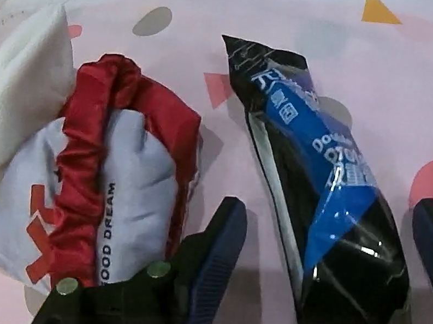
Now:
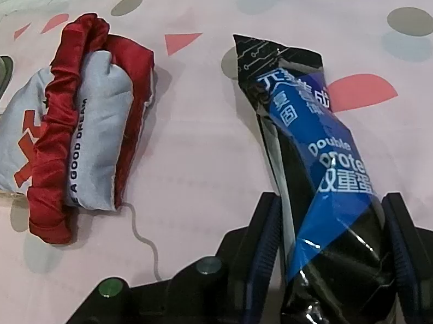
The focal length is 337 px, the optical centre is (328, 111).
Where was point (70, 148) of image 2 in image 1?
[96, 248]
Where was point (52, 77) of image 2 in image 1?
[65, 141]
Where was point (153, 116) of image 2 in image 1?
[200, 195]
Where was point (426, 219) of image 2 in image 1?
out of view
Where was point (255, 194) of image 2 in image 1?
hidden
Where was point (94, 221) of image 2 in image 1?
out of view
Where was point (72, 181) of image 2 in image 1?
hidden
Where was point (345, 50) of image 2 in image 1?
out of view
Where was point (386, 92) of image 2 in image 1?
out of view
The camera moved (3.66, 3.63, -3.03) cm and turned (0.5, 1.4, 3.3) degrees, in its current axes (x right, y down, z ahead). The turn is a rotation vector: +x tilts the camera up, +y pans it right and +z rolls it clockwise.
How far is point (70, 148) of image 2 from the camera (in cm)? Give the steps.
Same point in image 1: (96, 248)
Lens distortion: too large to triangulate
Depth ~ 11.7 cm
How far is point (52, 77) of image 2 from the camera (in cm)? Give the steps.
Same point in image 1: (65, 141)
Lens distortion: too large to triangulate
Depth ~ 12.9 cm
